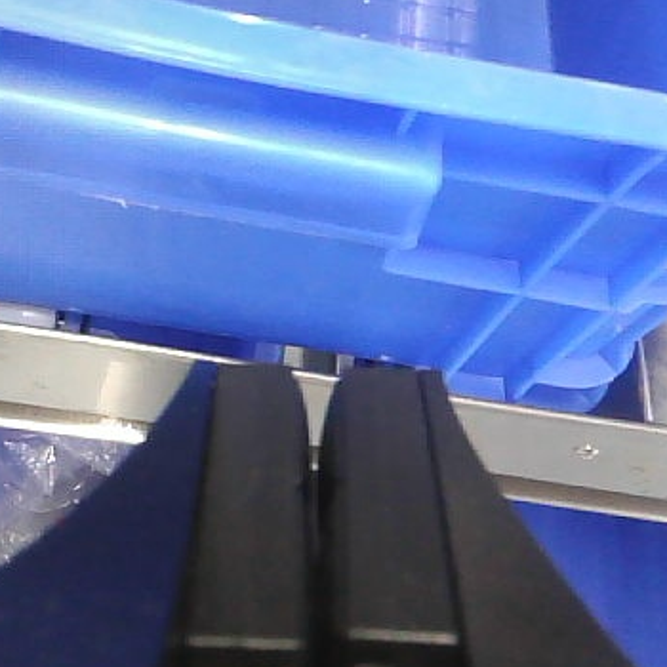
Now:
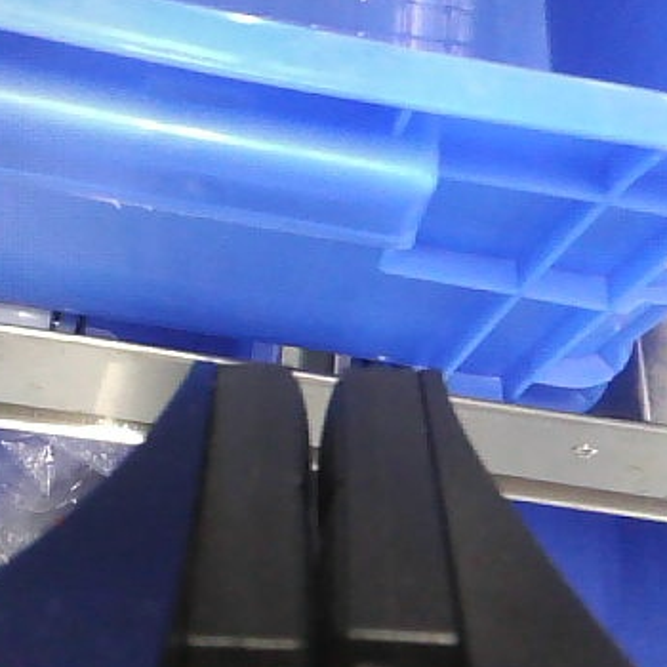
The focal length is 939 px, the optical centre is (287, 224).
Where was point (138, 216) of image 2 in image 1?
[143, 215]
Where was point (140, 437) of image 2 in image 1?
[141, 436]
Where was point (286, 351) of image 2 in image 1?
[289, 351]
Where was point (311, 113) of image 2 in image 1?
[316, 113]
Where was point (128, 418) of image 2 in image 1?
[131, 417]
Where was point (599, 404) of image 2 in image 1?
[600, 405]
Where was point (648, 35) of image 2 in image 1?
[651, 37]
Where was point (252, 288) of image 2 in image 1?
[256, 288]
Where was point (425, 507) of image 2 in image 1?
on the gripper
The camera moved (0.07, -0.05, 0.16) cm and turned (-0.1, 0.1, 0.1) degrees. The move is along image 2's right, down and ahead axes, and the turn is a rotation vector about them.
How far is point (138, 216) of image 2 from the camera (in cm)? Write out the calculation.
Match in image 1: (143, 215)
Lens distortion: small
Without the rotation = (143, 215) rotated by (0.1, -0.1, -0.1) degrees = (141, 214)
Parallax in x = 141 - 138 = 3 px, too small to triangulate
Depth by eye ~ 24.5 cm
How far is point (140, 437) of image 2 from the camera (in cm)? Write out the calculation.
Match in image 1: (141, 436)
Lens distortion: small
Without the rotation = (141, 436) rotated by (0.1, -0.1, -0.1) degrees = (140, 435)
Parallax in y = 435 - 437 = -2 px, too small to triangulate
Depth by eye ~ 34.3 cm
